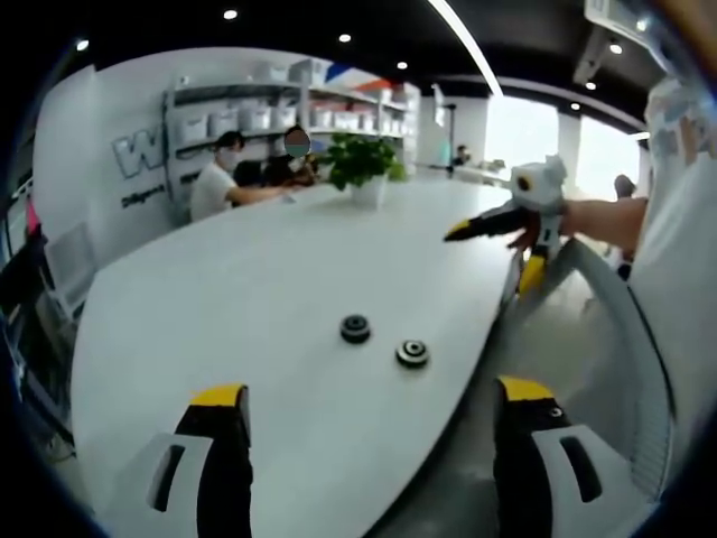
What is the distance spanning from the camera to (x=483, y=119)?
3822 mm

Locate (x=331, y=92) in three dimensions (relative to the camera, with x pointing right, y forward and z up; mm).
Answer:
(-424, 2216, 2182)

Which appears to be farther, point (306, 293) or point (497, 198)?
point (497, 198)

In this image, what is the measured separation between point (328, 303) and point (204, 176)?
47.67 inches

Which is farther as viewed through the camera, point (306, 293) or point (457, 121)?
point (457, 121)

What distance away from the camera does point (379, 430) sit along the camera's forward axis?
21.0 cm

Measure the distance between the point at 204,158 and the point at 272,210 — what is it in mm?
1774

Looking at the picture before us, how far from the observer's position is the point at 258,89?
168.9 centimetres

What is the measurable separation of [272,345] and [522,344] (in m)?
0.372

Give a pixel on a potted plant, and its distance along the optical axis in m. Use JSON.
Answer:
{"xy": [361, 163], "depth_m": 0.829}

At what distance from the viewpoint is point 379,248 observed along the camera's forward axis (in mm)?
594

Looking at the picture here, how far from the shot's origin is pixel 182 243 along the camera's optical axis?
0.678m

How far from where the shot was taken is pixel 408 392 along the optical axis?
0.252m

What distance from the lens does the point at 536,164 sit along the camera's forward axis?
231 millimetres

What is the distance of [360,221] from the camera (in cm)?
78.0

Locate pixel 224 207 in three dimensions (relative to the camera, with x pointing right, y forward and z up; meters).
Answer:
(-0.777, 1.102, 0.367)

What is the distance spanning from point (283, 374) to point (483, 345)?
10.99 inches
